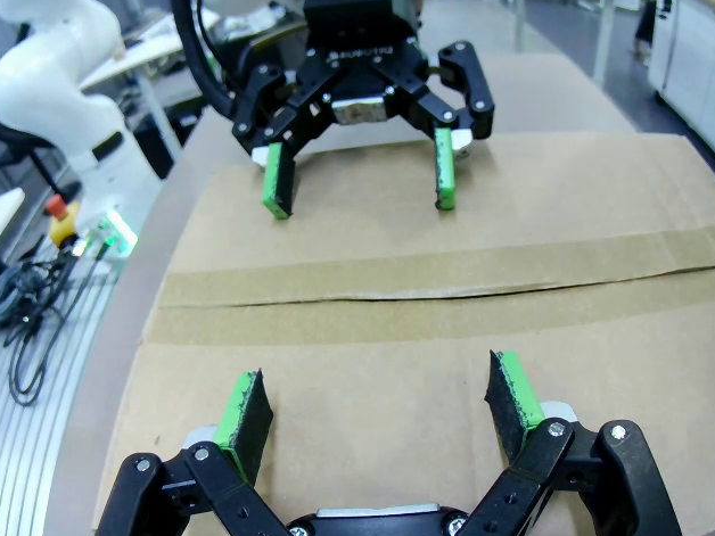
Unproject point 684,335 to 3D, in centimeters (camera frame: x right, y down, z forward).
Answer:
(13.6, 2.7, 13.3)

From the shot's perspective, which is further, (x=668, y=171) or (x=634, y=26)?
(x=634, y=26)

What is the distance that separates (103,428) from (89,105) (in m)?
0.43

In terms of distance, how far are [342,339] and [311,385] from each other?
0.02m

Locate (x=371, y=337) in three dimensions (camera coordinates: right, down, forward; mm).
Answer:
(6, 29, 171)

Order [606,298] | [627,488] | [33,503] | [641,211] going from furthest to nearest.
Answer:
[33,503]
[641,211]
[606,298]
[627,488]

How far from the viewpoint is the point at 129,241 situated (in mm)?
593

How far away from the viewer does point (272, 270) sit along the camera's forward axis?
0.21 meters

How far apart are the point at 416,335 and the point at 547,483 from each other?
0.314 ft

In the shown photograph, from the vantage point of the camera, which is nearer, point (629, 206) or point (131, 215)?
point (629, 206)

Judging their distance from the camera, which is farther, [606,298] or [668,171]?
[668,171]

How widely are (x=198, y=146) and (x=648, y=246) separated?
1.749 feet

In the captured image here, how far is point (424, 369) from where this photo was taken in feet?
0.51

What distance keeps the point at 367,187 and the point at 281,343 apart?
0.11m

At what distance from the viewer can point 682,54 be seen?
4.938 feet

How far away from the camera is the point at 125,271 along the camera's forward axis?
389 mm

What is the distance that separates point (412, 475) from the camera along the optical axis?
131 mm

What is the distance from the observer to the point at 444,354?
0.521 ft

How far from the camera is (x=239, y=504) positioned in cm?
7.8

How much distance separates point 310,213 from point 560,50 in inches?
120.60

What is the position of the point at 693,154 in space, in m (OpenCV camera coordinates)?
(0.233, -0.081, 0.212)

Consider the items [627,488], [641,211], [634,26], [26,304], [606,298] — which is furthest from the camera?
[634,26]

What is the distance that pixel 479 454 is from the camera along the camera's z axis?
133mm
